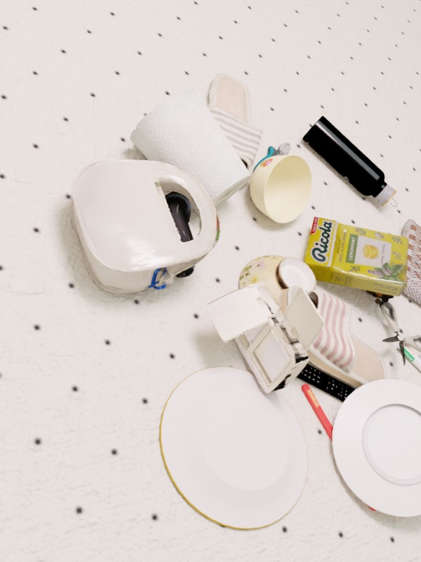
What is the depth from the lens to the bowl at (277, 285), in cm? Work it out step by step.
Edge pixels: (248, 262), (317, 297)
Physical size parallel to the image plane ≈ 12.4 cm
Size in pixels = √((317 − 248)² + (297 − 262)²) = 77 px
Focal length ≈ 720 px
Distance = focal length × physical size / size in pixels = 720 × 12.4 / 77 = 115.9 cm
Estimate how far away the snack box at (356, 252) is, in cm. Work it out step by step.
Edge pixels: (306, 245), (407, 268)
Physical size parallel to the image plane ≈ 18.1 cm
Size in pixels = √((407 − 306)² + (268 − 245)²) = 104 px
Distance = focal length × physical size / size in pixels = 720 × 18.1 / 104 = 125.3 cm
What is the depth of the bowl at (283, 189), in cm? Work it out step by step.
Edge pixels: (280, 154), (280, 224)
Physical size parallel to the image plane ≈ 12.0 cm
Size in pixels = 224 − 154 = 70 px
Distance = focal length × physical size / size in pixels = 720 × 12.0 / 70 = 123.4 cm
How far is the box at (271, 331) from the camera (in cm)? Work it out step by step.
Edge pixels: (229, 293), (296, 377)
Physical size parallel to the image plane ≈ 14.8 cm
Size in pixels = √((296 − 229)² + (377 − 293)²) = 107 px
Distance = focal length × physical size / size in pixels = 720 × 14.8 / 107 = 99.6 cm
